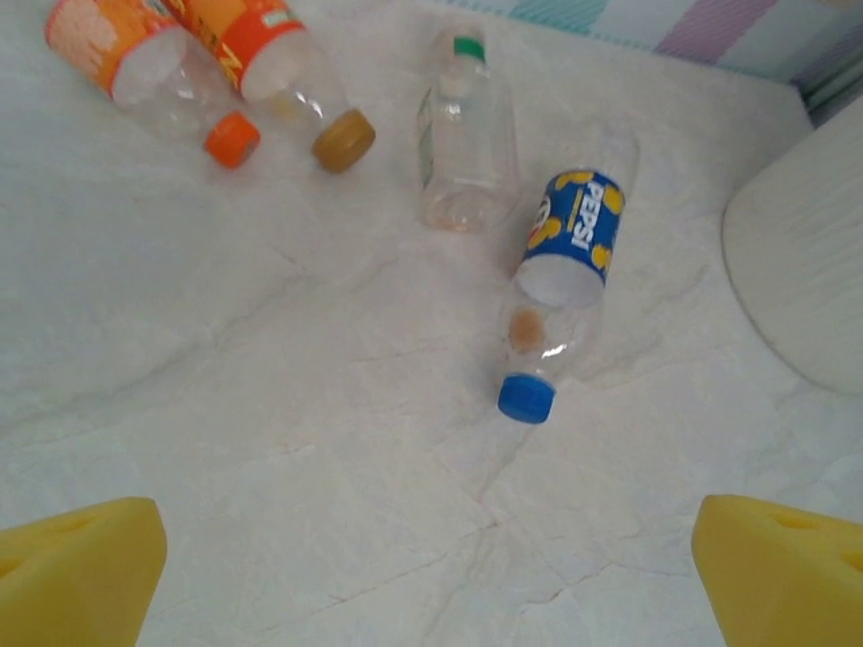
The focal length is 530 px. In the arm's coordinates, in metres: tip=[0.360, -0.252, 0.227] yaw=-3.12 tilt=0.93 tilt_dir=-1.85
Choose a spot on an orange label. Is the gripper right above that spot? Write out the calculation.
Orange label: at (235, 27)
Going straight down, the gripper lands at: (275, 548)
Offset right in the image ≈ -0.061 m
Offset up in the image ≈ 0.276 m
Image right, in the arm's axes = (cos(yaw), sin(yaw)) = (cos(-3.12), sin(-3.12)) = (-1.000, -0.022)
Image up, in the arm's axes = (-sin(yaw), cos(yaw)) = (0.022, -1.000)
Move = offset right × image right + offset up × image up = -0.061 × (-1.000, -0.022) + 0.276 × (0.022, -1.000) = (0.067, -0.275) m
Goal = tip + move = (0.360, -0.252) + (0.067, -0.275) = (0.427, -0.527) m
Distance to move = √(0.067² + (-0.275)²) = 0.283 m
Lined up (within 0.02 m)? 0.283 ≥ 0.02, so no
